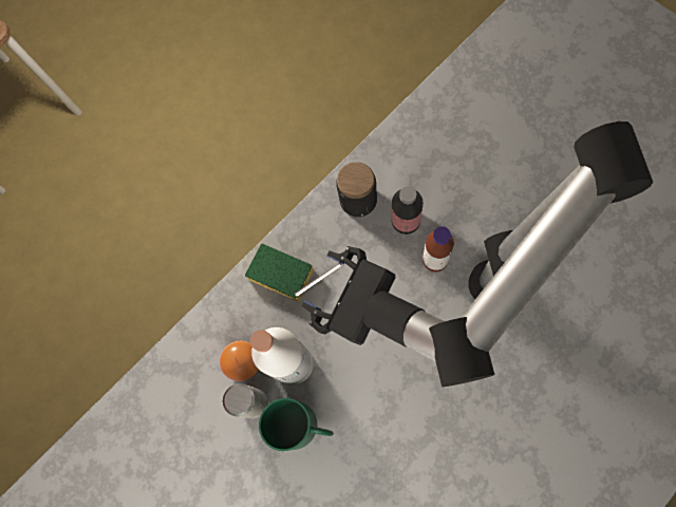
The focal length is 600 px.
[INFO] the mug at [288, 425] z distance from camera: 1111 millimetres
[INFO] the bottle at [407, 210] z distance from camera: 1099 millimetres
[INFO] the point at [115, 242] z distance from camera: 2091 millimetres
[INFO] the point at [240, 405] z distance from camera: 1001 millimetres
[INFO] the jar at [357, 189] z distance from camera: 1120 millimetres
